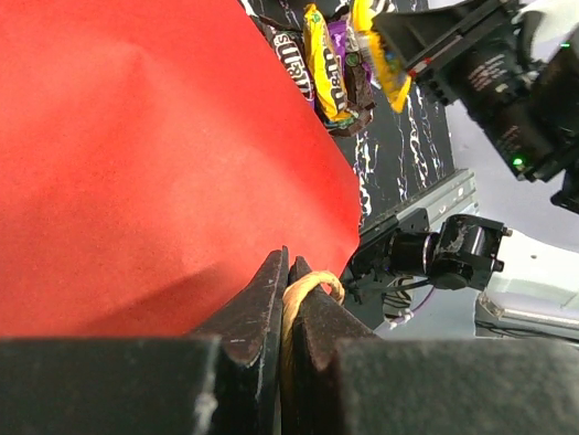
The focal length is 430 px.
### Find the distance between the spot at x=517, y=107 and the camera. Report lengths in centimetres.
32.1 centimetres

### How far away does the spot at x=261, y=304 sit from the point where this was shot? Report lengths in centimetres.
9.7 centimetres

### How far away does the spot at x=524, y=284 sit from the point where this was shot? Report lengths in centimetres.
48.0 centimetres

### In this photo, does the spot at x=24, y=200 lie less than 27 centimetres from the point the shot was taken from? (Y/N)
Y

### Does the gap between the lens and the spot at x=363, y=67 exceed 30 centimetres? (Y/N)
Y

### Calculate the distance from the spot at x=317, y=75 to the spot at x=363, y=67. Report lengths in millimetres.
97 millimetres

